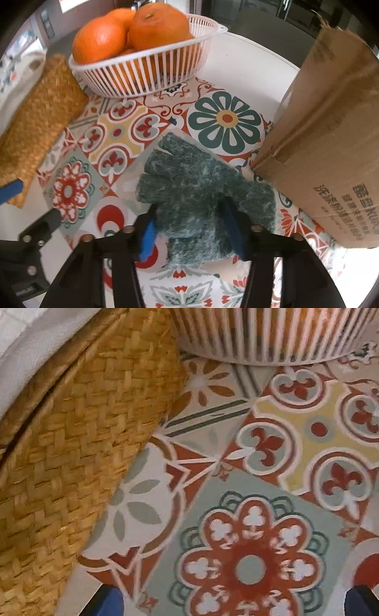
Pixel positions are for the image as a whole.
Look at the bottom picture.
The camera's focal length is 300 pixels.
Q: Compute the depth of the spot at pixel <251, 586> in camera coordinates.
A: Roughly 0.147 m.
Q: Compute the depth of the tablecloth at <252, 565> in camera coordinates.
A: Roughly 0.153 m.
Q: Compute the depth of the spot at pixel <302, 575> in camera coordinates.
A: Roughly 0.144 m.
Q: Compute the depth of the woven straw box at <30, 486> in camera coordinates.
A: Roughly 0.119 m.
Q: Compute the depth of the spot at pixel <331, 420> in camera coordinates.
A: Roughly 0.186 m.
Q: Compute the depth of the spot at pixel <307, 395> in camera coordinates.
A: Roughly 0.198 m.
